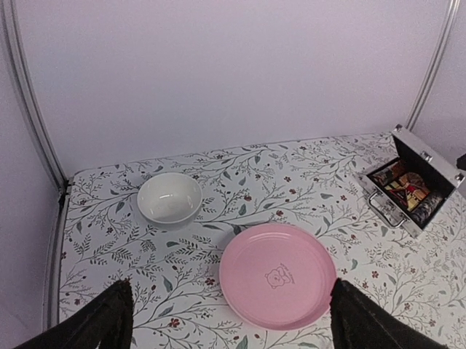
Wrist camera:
1. Can you tell whether the white bowl is broader than 6 cm?
a. Yes
b. No
a
2. Find the distance between the pink plate seen at x=279, y=273 and the white bowl seen at x=170, y=196.
a. 24.4 cm
b. 45.9 cm
a
3. the depth at the case?
a. 54.4 cm
b. 37.6 cm
a
